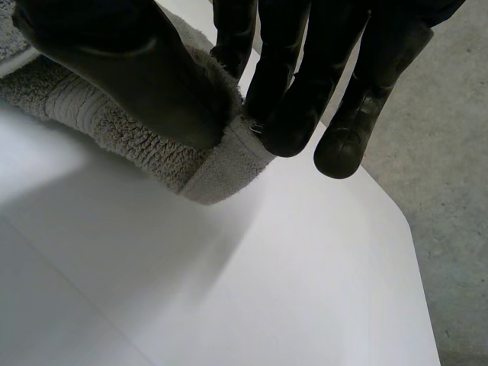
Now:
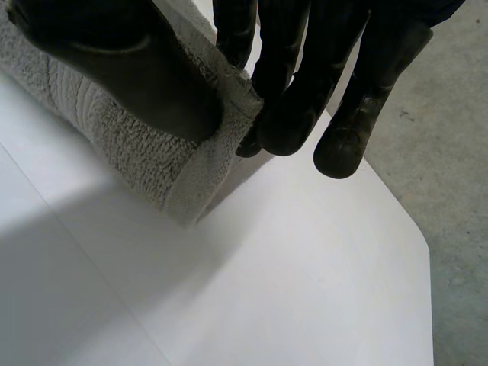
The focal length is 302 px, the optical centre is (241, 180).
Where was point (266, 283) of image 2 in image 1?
[271, 278]
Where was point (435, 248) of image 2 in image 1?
[413, 223]
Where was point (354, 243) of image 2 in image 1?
[346, 226]
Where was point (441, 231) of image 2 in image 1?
[418, 206]
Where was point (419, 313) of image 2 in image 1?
[413, 289]
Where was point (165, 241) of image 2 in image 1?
[155, 244]
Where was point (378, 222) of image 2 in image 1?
[363, 202]
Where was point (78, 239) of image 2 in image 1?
[47, 253]
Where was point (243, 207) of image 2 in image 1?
[235, 198]
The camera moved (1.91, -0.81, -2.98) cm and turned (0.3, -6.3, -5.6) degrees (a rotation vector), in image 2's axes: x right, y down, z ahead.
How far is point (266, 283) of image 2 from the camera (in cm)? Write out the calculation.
Match in image 1: (271, 278)
Lens distortion: small
With the camera's turn undone = (271, 278) rotated by (-0.3, 6.3, 5.6) degrees = (295, 285)
Shift in x = 295 - 266 = 29 px
Pixels from centre = 295 - 241 = 54 px
Depth = (focal length · move right - pixels from centre · move ahead) / shift = (302 · 1.91 - 54 · (-2.98)) / 29 = (576.82 - (-160.92)) / 29 = 737.74 / 29 = 25.4 cm
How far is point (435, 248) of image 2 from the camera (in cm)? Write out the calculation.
Match in image 1: (413, 223)
Lens distortion: small
With the camera's turn undone = (413, 223) rotated by (-0.3, 6.3, 5.6) degrees = (455, 247)
Shift in x = 455 - 435 = 20 px
Pixels from centre = 455 - 241 = 214 px
Depth = (focal length · move right - pixels from centre · move ahead) / shift = (302 · 1.91 - 214 · (-2.98)) / 20 = (576.82 - (-637.72)) / 20 = 1214.54 / 20 = 60.7 cm
